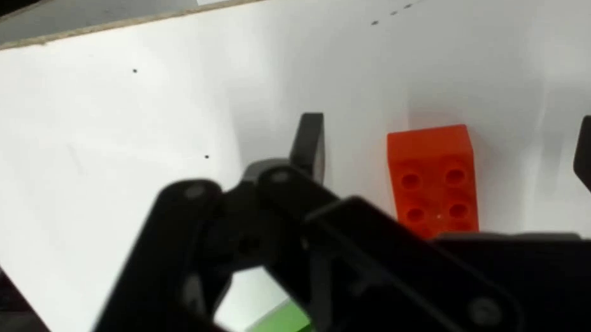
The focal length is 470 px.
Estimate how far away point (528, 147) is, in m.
0.191
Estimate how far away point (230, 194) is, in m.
0.115
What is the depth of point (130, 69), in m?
0.183
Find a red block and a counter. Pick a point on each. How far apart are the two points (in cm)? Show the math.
Red block: at (434, 180), depth: about 17.8 cm
Counter: at (335, 65), depth: about 17.9 cm
Gap in the image plane: about 5.8 cm
Depth gap = 17.9 - 17.8 = 0.1 cm
Straight-line distance = sqrt(gap in the image plane^2 + depth gap^2) = sqrt(5.8^2 + 0.1^2) = 5.8 cm
